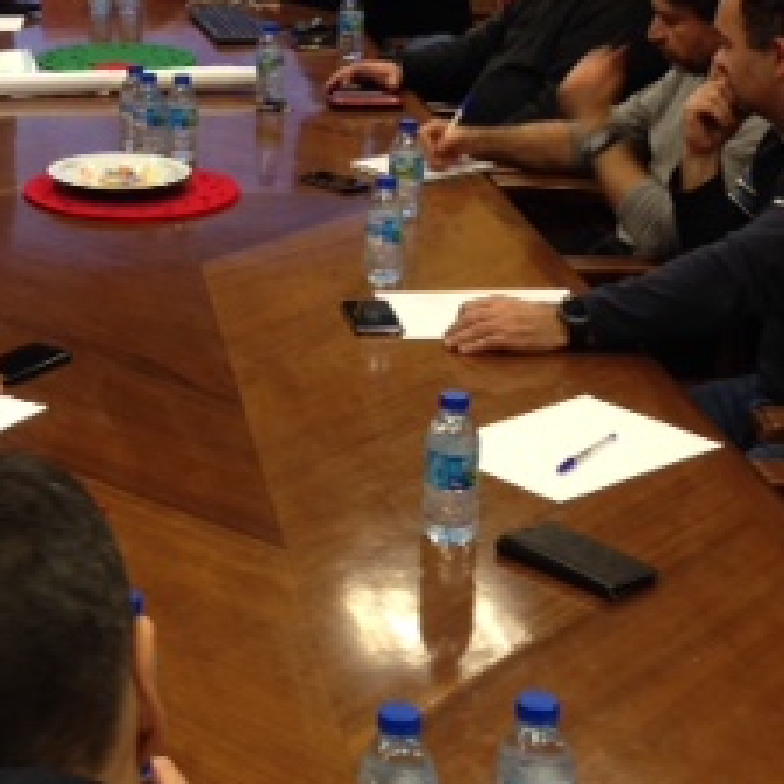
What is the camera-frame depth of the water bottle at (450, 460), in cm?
234.2
